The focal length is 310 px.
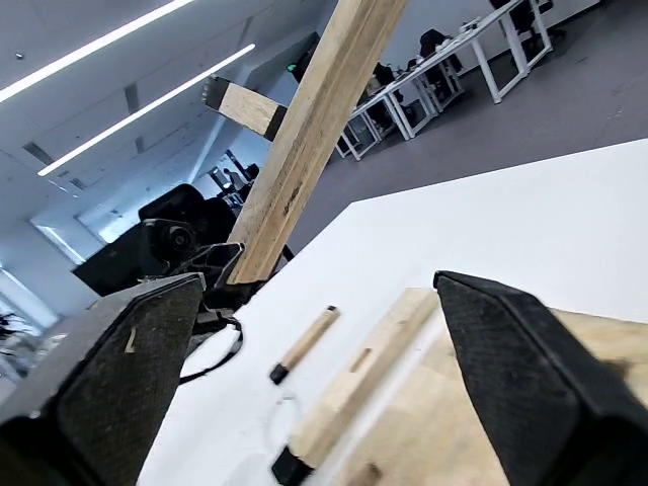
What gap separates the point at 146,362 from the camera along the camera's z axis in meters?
0.069

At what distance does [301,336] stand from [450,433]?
0.849 ft

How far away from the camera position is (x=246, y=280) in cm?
23.5

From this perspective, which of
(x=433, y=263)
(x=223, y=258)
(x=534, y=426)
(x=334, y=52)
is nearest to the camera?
(x=534, y=426)

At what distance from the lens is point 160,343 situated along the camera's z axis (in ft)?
0.245

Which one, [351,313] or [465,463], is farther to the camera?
[351,313]

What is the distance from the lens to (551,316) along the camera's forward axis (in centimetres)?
6.3

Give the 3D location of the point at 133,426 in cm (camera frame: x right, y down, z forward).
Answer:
(-3.9, 3.4, 6.4)

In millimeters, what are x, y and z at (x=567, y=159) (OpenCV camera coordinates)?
(324, -135, 404)

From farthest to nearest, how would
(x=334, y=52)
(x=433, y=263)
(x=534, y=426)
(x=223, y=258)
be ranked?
(x=433, y=263)
(x=223, y=258)
(x=334, y=52)
(x=534, y=426)

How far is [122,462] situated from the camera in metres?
0.060

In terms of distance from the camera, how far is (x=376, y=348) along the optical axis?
1.016 ft

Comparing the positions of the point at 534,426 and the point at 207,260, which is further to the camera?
the point at 207,260

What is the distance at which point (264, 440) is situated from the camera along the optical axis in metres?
0.346

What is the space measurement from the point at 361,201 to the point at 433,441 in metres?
0.662

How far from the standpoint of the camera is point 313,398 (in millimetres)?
348

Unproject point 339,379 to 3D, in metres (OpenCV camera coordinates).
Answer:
(0.019, 0.117, 0.307)

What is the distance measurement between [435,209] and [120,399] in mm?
529

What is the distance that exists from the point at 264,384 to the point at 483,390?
1.329 ft

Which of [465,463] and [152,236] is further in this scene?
[152,236]

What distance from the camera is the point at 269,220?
224 millimetres

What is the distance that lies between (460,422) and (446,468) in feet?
0.096
